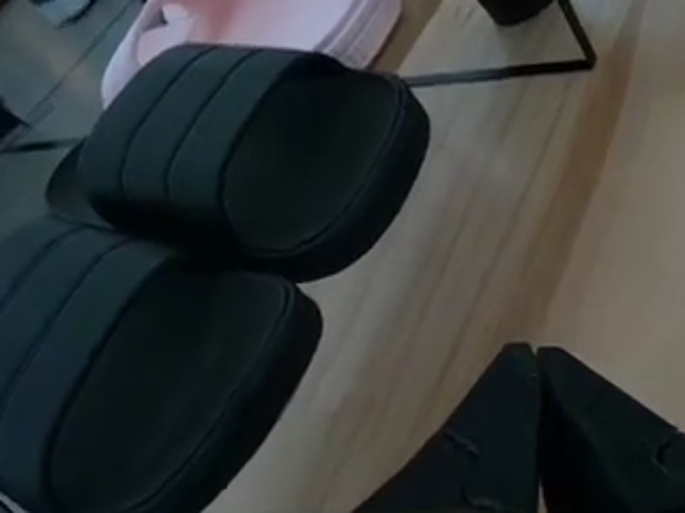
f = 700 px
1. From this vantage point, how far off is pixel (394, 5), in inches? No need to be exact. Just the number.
14
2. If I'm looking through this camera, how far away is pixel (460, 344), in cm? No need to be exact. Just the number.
40
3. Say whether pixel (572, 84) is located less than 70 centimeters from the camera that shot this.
yes
